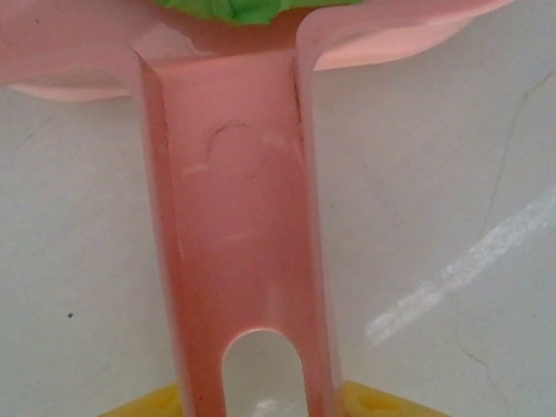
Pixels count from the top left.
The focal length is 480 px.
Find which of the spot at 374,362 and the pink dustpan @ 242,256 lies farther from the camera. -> spot at 374,362
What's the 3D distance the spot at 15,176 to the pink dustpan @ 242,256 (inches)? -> 2.5
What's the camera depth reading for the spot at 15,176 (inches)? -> 4.2
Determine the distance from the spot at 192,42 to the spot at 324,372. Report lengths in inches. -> 3.0
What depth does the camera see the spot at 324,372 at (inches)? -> 2.9
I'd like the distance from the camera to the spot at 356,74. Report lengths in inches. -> 4.3
